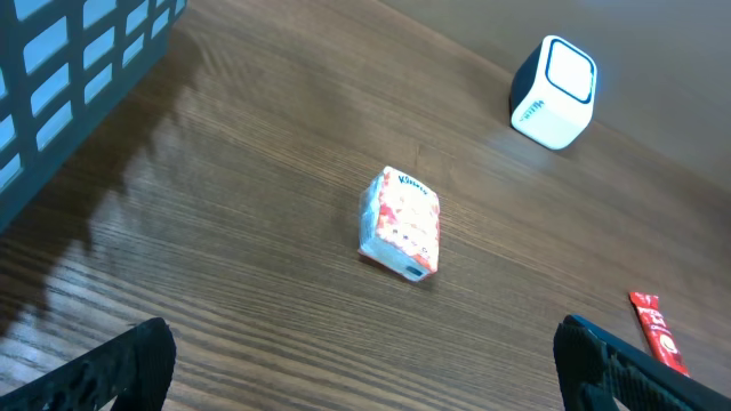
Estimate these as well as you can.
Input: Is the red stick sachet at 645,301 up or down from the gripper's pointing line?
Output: For pointing at the red stick sachet at 645,301, the required vertical shift in the gripper frame is down.
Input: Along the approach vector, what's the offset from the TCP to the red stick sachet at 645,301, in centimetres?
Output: Ignoring sideways offset, the red stick sachet at 645,301 is ahead of the fingertips along the approach axis by 21.7 centimetres.
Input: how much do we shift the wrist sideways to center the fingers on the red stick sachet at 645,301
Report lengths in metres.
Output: Measured left/right from the fingertips, the red stick sachet at 645,301 sits 0.280 metres right.
